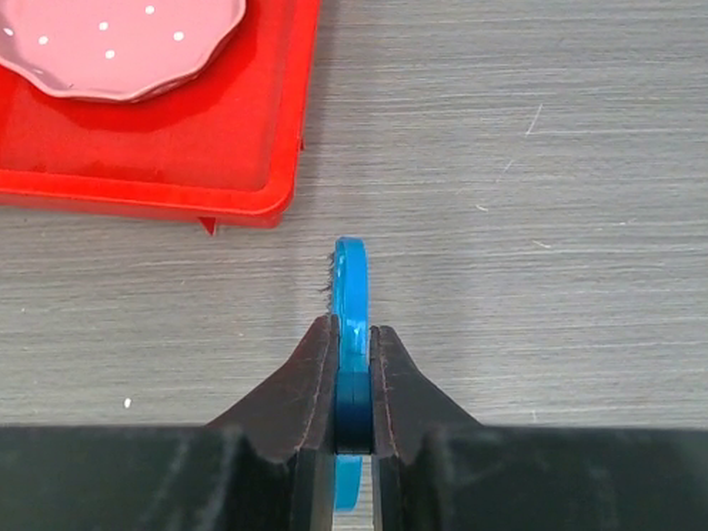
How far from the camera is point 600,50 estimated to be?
41.5cm

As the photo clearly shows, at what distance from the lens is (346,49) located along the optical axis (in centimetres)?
41.7

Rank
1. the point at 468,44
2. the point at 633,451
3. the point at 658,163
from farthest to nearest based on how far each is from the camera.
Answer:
the point at 468,44
the point at 658,163
the point at 633,451

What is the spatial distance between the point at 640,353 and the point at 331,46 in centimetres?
30.6

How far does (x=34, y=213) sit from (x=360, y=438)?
14.21 inches

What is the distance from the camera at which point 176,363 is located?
14.14 inches

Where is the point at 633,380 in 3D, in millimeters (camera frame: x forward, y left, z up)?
(353, -179, -74)

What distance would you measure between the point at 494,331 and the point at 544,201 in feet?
0.324

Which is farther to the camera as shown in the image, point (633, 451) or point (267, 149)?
point (267, 149)

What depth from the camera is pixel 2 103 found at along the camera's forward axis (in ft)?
1.331

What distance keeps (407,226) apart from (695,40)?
0.882 ft

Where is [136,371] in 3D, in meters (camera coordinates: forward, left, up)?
(0.358, 0.139, -0.068)

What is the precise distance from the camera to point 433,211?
384mm

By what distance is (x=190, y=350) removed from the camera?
36.1cm

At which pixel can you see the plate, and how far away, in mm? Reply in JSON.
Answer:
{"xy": [113, 4], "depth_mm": 416}

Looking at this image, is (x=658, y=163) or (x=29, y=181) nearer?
(x=29, y=181)

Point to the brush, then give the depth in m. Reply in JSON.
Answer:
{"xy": [354, 303], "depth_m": 0.130}

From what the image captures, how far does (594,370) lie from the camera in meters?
0.355

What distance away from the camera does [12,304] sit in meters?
0.370
